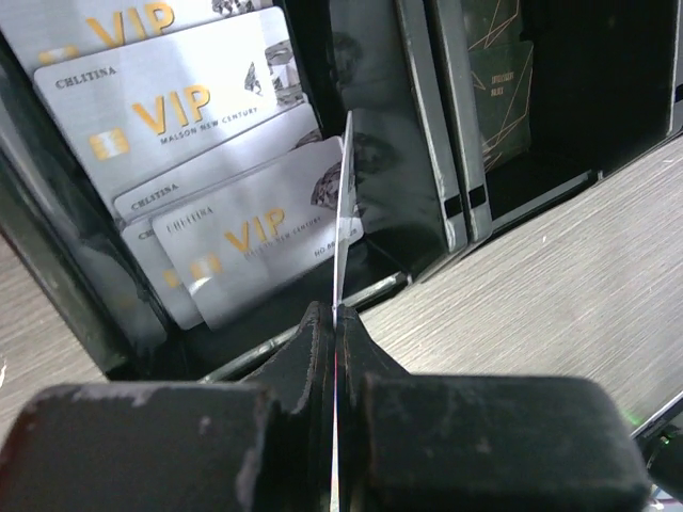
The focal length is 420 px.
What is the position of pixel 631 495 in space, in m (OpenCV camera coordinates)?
(0.020, 0.016, 0.029)

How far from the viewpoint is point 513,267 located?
279mm

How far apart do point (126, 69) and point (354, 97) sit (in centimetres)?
7.9

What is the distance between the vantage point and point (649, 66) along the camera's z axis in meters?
0.173

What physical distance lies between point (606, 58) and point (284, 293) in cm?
17.9

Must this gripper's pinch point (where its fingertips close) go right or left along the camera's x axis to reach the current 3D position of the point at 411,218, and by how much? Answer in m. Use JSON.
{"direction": "right", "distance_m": 0.030}

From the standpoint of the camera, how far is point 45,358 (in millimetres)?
176

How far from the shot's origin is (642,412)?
43.4cm

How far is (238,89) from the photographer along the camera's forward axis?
159mm

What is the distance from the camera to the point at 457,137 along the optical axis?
0.432 ft

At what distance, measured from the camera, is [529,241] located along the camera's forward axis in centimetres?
27.9

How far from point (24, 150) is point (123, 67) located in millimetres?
51

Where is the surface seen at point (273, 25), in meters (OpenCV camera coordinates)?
(-0.026, -0.088, 0.156)

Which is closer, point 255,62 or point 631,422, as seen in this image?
point 255,62

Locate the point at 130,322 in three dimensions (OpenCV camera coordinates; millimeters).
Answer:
(-64, 19, 126)

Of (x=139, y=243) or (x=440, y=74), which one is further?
(x=139, y=243)

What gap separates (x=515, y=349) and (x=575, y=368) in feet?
0.283

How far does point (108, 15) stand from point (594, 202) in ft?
0.993

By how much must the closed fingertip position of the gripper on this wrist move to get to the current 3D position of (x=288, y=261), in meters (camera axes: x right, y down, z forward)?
(-0.021, -0.017, 0.041)

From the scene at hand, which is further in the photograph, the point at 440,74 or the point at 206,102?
the point at 206,102

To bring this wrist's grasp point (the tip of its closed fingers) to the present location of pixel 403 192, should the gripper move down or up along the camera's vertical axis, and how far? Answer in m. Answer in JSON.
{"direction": "up", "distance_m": 0.043}

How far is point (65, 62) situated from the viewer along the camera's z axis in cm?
13.4

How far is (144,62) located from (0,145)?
62mm

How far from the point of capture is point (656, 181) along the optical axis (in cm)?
31.7

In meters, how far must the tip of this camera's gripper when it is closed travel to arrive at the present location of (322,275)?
0.045

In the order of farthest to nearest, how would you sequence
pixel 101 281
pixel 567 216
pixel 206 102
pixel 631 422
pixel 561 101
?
pixel 631 422
pixel 567 216
pixel 561 101
pixel 206 102
pixel 101 281

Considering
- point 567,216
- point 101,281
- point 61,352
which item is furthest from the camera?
point 567,216
